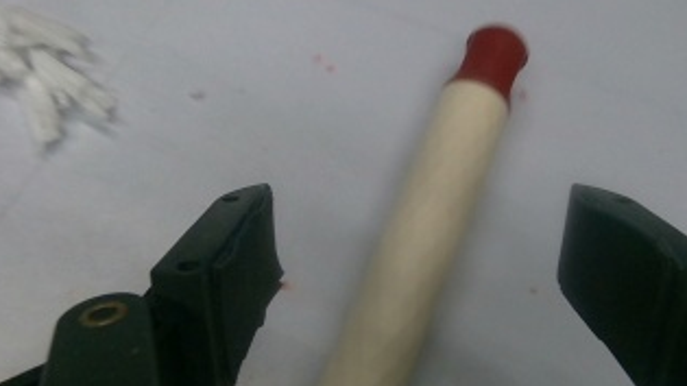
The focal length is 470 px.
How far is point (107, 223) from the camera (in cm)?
13.7
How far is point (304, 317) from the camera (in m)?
0.133
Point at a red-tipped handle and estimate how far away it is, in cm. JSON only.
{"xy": [496, 55], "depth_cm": 15.6}
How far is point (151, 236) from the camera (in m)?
0.137
